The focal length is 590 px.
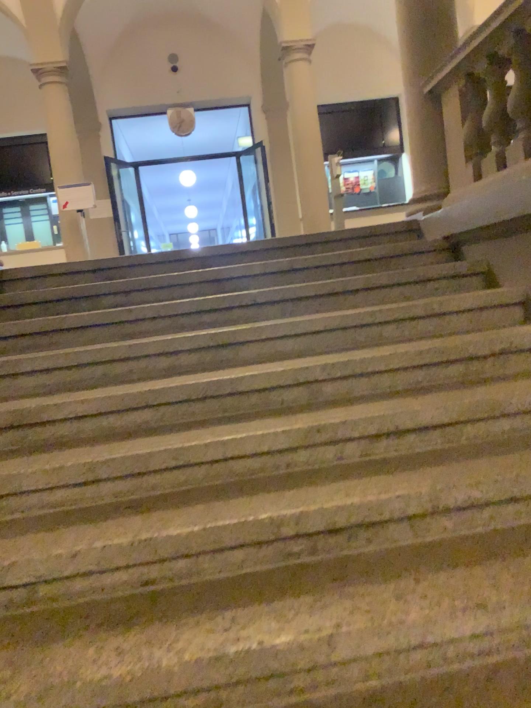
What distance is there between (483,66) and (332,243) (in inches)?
50.5

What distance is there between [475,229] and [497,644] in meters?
2.10

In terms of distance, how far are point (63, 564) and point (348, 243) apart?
7.89ft

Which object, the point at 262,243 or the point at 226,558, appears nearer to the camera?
the point at 226,558

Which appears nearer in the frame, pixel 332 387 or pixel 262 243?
pixel 332 387

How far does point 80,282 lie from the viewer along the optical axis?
10.6 feet

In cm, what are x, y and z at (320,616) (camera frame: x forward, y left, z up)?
(133, -13, -62)

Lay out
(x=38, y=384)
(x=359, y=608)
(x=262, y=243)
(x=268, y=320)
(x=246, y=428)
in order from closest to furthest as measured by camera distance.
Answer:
(x=359, y=608) < (x=246, y=428) < (x=38, y=384) < (x=268, y=320) < (x=262, y=243)

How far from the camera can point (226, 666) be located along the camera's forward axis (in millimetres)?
1287

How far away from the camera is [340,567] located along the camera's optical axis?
156 cm

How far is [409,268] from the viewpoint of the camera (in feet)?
9.99

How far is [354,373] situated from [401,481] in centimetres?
67

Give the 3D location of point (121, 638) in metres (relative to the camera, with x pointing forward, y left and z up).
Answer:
(1.35, 0.33, -0.67)

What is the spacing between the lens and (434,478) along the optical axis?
1703 millimetres

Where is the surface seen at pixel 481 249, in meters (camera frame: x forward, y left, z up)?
(2.93, -1.09, 0.49)

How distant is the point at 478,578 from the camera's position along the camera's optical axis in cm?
141

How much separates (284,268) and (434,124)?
1582 mm

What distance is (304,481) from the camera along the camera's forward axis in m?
1.82

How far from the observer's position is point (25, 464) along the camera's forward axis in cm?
199

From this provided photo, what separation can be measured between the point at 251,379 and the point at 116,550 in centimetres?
90

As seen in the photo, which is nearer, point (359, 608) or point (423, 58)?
point (359, 608)

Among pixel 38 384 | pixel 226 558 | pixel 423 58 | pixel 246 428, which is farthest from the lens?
pixel 423 58

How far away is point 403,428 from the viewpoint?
2.00 meters
